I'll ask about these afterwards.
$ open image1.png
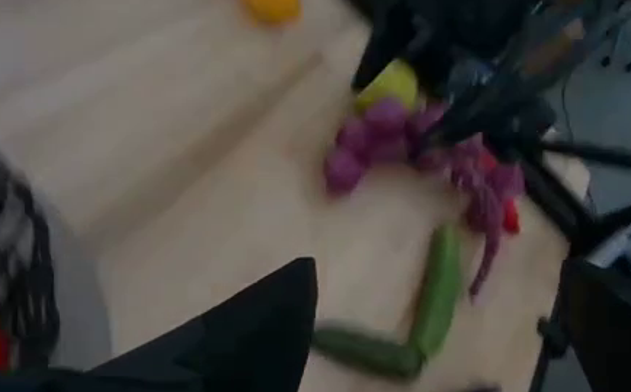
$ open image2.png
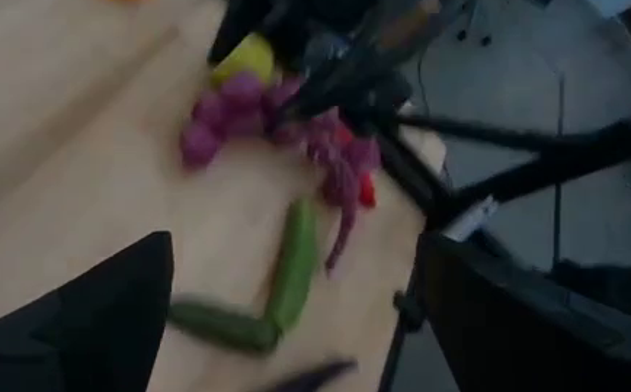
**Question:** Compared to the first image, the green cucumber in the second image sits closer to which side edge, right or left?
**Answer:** Left.

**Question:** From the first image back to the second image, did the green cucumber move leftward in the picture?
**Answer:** Yes.

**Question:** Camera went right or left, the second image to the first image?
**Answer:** Left.

